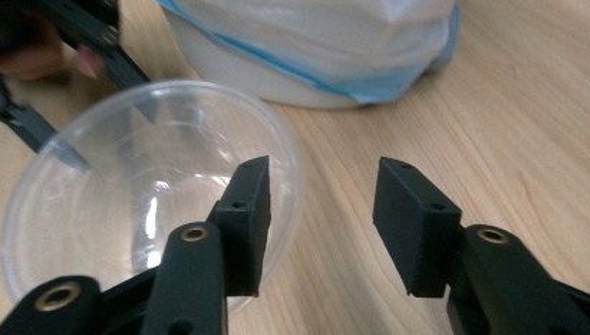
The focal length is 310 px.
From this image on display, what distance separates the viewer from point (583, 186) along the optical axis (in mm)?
190

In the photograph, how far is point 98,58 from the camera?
0.188m

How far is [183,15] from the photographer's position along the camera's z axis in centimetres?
17.1

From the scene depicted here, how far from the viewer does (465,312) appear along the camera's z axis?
6.7 centimetres

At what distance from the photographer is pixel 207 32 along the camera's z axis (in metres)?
0.178

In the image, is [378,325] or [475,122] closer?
[378,325]

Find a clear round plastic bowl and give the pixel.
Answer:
[132, 184]

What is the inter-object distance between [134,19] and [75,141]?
0.676 feet

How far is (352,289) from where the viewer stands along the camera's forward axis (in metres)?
0.166

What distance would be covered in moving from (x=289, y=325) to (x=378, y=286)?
0.051 m

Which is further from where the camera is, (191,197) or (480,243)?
(191,197)

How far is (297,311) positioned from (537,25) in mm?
306

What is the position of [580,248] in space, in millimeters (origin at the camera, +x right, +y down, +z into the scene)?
(157, 44, 171)

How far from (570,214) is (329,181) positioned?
5.53 inches

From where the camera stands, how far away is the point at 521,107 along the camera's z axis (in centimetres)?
22.4

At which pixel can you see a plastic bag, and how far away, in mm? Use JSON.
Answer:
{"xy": [312, 40], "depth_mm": 156}

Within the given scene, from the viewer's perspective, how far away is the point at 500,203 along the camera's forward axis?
18.7cm

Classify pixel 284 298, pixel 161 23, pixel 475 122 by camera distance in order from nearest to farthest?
pixel 284 298
pixel 475 122
pixel 161 23

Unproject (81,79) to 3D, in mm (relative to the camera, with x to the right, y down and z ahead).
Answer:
(-178, -73, 257)
